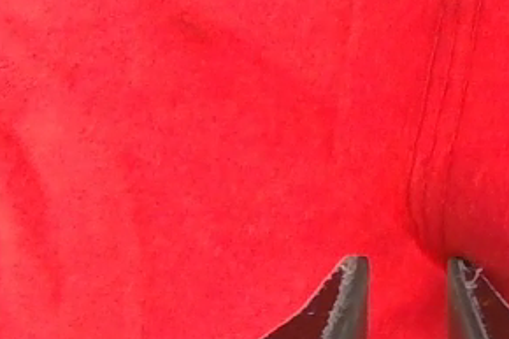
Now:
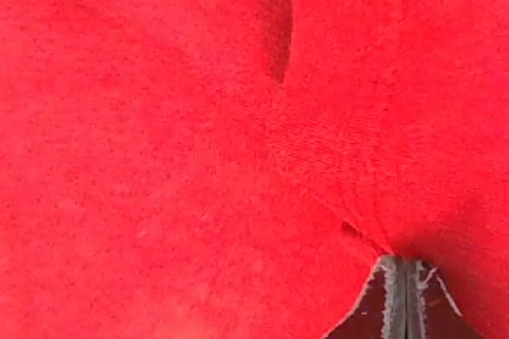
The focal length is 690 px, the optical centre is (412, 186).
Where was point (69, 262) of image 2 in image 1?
[195, 248]
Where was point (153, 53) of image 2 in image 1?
[273, 64]
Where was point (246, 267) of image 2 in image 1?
hidden
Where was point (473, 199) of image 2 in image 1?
out of view
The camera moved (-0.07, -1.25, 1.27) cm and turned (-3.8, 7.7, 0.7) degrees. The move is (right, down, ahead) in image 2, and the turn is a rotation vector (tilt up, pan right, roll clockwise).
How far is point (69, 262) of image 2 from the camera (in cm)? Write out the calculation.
Match in image 1: (195, 248)
Lens distortion: small
Without the rotation = (195, 248) rotated by (3.8, -7.7, -0.7) degrees = (90, 207)
Shift in y = 207 - 262 = -55 px
Pixels from centre = 207 - 186 = 21 px
Depth = (focal length * move down - pixels from centre * move ahead) / shift = (690 * (-1.25) - 21 * 1.27) / (-55) = (-862.5 - 26.67) / (-55) = -889.17 / (-55) = 16.2 cm
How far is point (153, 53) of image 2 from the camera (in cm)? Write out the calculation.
Match in image 1: (273, 64)
Lens distortion: small
Without the rotation = (273, 64) rotated by (3.8, -7.7, -0.7) degrees = (169, 13)
Shift in y = 13 - 53 = -40 px
Pixels from centre = 13 - 186 = -173 px
Depth = (focal length * move down - pixels from centre * move ahead) / shift = (690 * (-1.25) - (-173) * 1.27) / (-40) = (-862.5 - (-219.71)) / (-40) = -642.79 / (-40) = 16.1 cm
